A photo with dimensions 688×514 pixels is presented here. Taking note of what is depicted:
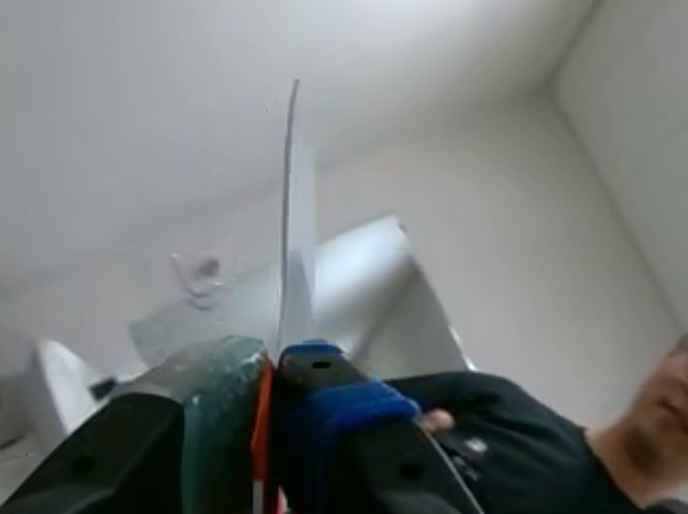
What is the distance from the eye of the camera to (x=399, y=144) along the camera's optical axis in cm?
288.7

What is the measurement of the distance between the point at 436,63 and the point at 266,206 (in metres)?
0.757

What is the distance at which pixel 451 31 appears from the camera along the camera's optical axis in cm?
229.4

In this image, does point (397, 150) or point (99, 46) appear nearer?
point (99, 46)

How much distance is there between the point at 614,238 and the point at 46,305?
1.901 meters

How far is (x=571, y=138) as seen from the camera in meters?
2.968

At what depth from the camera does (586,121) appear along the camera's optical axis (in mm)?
2855

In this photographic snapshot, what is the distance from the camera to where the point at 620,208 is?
286.7 cm

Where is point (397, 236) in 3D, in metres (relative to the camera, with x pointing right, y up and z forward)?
(0.181, 0.063, 2.865)

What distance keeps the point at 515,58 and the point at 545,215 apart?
561 millimetres

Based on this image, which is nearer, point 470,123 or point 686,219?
point 686,219

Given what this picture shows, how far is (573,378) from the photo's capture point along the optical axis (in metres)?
2.791

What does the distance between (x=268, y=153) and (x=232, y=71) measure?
1.604 ft

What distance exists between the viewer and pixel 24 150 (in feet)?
6.290

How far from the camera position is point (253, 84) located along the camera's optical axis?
211.2 centimetres

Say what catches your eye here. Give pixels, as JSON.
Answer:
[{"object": "thin white sheet", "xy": [290, 225]}, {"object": "person", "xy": [549, 482]}]

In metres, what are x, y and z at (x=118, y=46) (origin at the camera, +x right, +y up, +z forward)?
(-0.452, 0.421, 1.740)

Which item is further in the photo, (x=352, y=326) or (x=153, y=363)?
(x=352, y=326)
